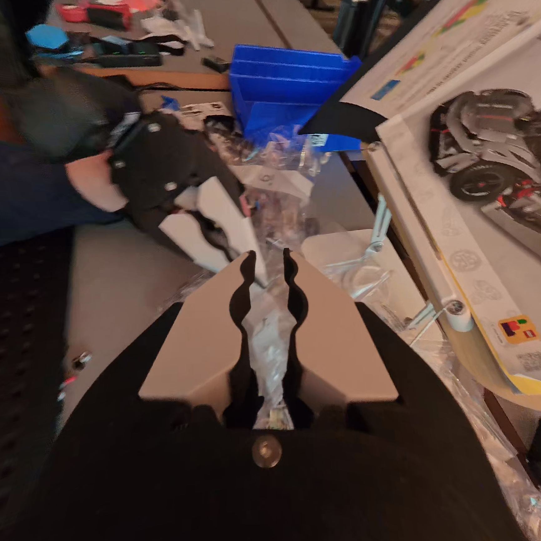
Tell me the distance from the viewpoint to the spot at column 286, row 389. 29.1 cm
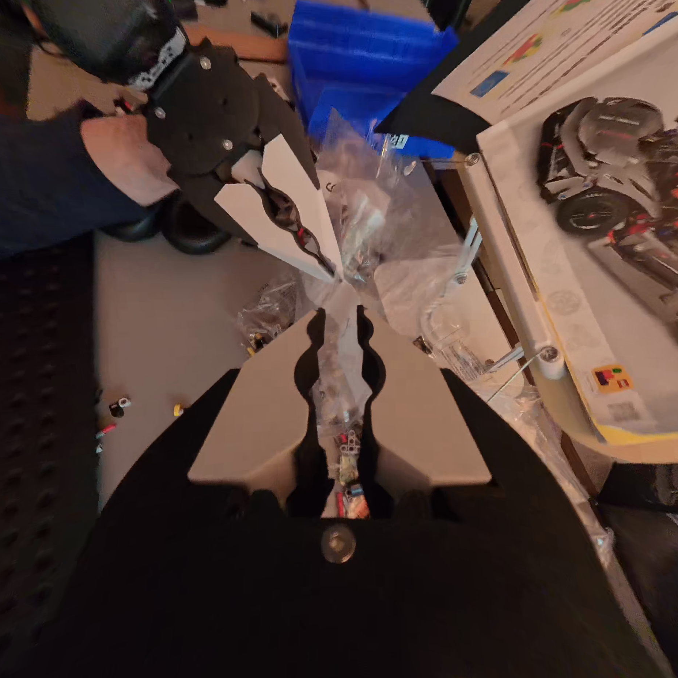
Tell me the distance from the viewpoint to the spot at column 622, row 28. 24.1 cm
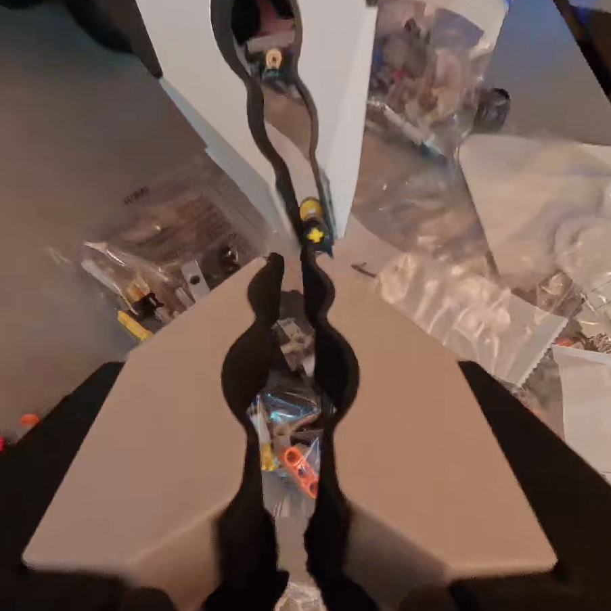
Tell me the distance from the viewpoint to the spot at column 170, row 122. 32.4 cm
